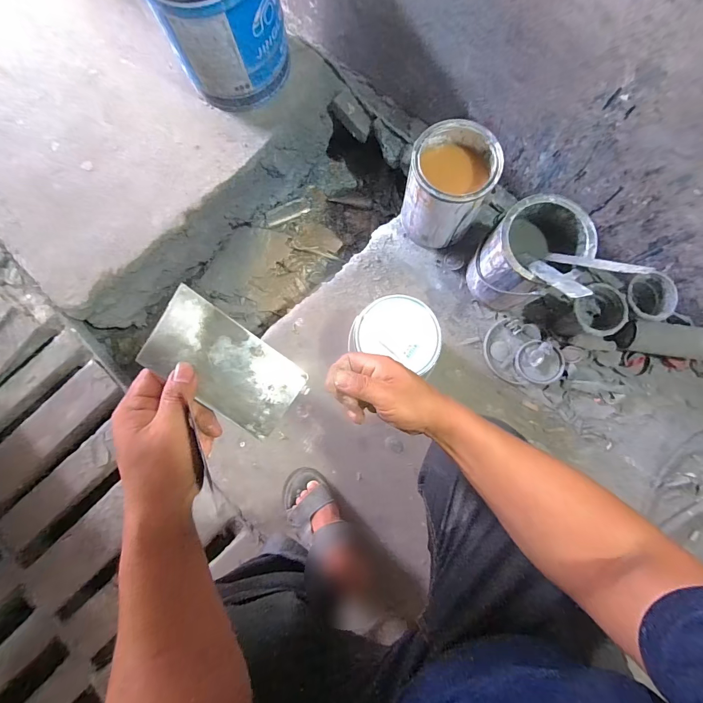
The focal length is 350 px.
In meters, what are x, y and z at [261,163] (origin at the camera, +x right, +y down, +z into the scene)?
(-0.246, -0.511, 0.944)

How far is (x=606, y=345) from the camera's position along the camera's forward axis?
77.1 centimetres

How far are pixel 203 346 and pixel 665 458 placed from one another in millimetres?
967

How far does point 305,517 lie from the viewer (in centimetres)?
69.6

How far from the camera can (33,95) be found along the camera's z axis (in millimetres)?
970

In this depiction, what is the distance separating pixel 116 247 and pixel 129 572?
89.6 centimetres

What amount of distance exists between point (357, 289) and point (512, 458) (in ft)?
1.849

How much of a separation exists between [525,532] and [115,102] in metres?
1.350

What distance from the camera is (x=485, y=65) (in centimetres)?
65.5

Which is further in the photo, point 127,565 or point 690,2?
point 690,2

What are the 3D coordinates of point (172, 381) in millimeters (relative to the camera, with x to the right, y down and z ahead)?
(-147, 25, 283)

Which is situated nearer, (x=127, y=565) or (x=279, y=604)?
(x=127, y=565)

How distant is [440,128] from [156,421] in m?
0.711

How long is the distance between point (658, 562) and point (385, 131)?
98.8 cm

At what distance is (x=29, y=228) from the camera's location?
911mm

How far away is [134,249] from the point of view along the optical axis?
89.7cm

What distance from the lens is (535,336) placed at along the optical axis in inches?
30.44

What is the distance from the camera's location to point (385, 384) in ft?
1.111

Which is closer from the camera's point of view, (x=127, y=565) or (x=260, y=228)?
(x=127, y=565)

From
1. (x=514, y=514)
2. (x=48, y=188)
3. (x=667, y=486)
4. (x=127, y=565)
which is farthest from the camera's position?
(x=48, y=188)

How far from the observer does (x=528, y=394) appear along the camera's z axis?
772mm

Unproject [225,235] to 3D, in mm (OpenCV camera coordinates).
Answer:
(-378, -349, 1041)

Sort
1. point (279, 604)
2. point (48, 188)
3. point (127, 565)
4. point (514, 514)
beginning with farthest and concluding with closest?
point (48, 188) → point (279, 604) → point (514, 514) → point (127, 565)
